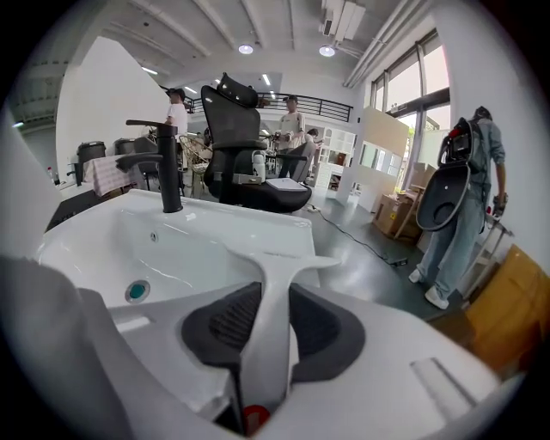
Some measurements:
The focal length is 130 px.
Q1. Which of these two is further from the camera: the surface at x=351, y=283, the surface at x=337, y=175?
A1. the surface at x=337, y=175

Q2. Less than 0.4m from the camera: is that where the surface at x=266, y=228 is? Return a boolean.
A2. true

Q3. Need to know how much deeper the surface at x=351, y=210 is than the surface at x=381, y=218. A rough figure will do.
A3. 0.6m

Q4. Is the surface at x=358, y=227 further away from the camera than the surface at x=255, y=180? Return a boolean.
A4. true

